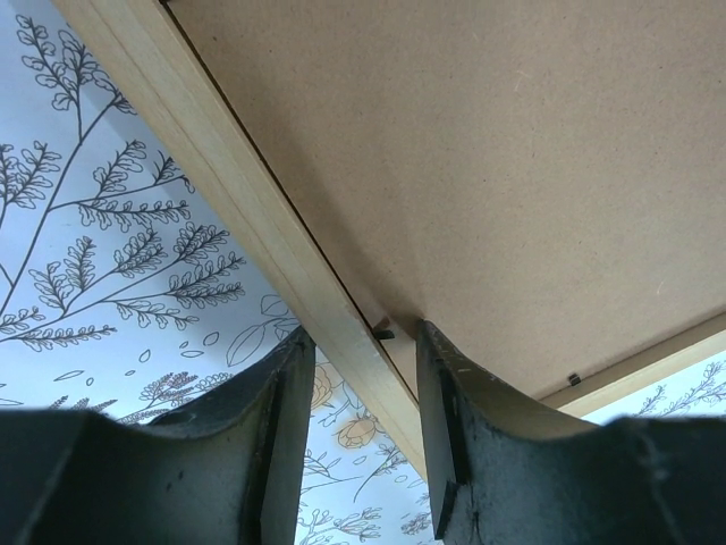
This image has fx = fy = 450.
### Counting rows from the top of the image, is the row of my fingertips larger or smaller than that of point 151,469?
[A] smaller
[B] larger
[A]

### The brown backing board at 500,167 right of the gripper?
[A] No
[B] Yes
[B]

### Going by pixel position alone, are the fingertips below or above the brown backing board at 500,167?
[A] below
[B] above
[A]

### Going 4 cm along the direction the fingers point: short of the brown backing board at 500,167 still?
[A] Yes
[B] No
[B]

